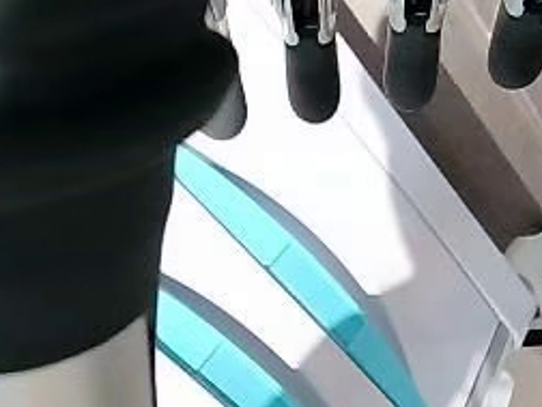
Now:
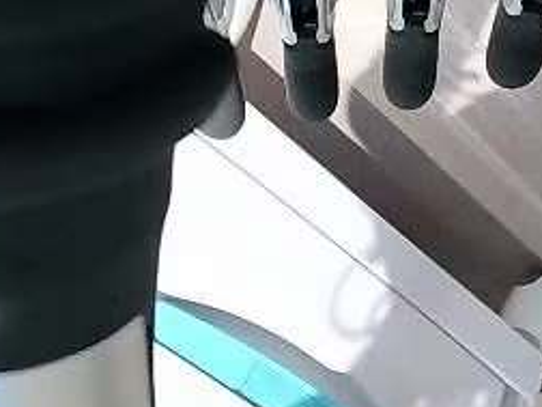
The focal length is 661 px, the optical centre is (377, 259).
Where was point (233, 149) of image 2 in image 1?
hidden
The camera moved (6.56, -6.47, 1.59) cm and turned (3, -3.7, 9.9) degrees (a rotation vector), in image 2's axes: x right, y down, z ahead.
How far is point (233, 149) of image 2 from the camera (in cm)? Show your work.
Same point in image 1: hidden, so can't triangulate
Depth by eye ≈ 65.0 cm
